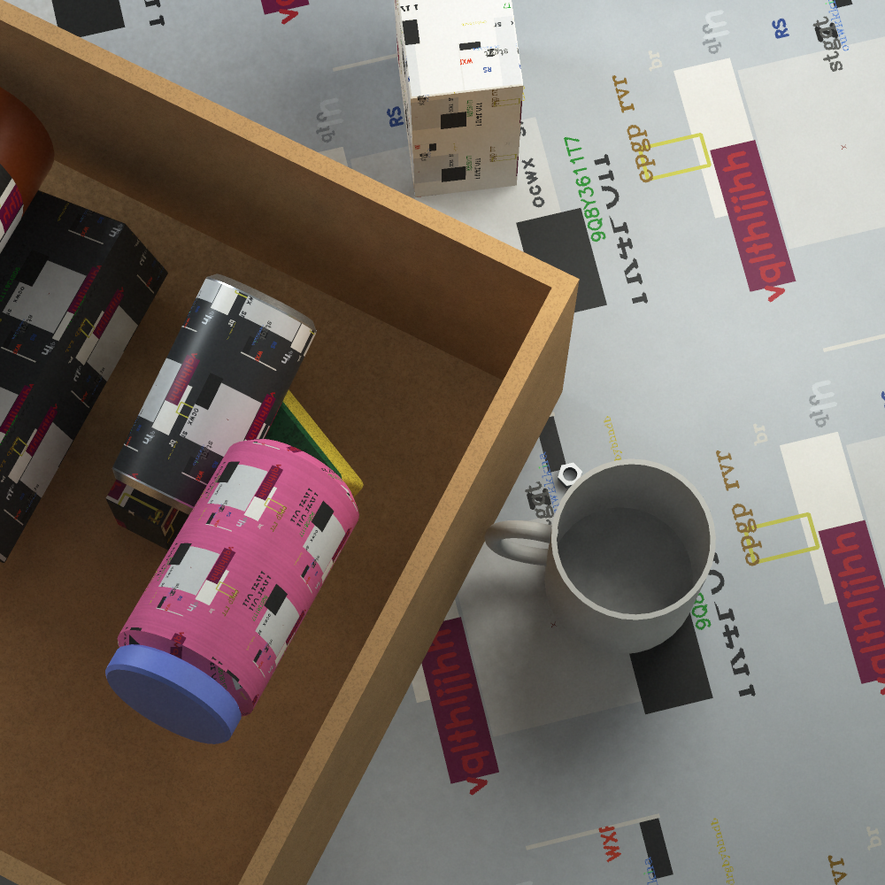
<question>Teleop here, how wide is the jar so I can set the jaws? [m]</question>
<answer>0.08 metres</answer>
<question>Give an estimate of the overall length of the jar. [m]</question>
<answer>0.16 metres</answer>
